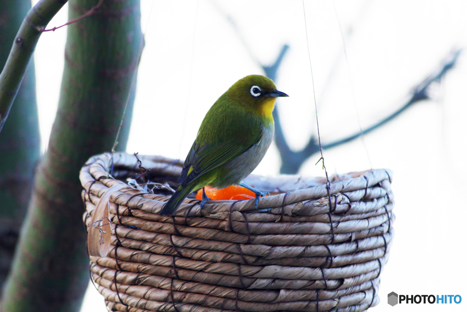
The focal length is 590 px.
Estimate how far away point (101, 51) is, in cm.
41.7
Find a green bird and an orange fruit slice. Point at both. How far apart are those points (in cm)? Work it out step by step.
Green bird: pixel (229, 140), depth ≈ 35.7 cm
Orange fruit slice: pixel (226, 193), depth ≈ 40.0 cm
Difference across the image ≈ 3.4 cm
Depth difference = 40.0 - 35.7 = 4.3 cm
Total distance = sqrt(difference across the image^2 + depth difference^2) = sqrt(3.4^2 + 4.3^2) = 5.5 cm
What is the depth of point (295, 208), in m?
0.29
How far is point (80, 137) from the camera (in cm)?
44.3
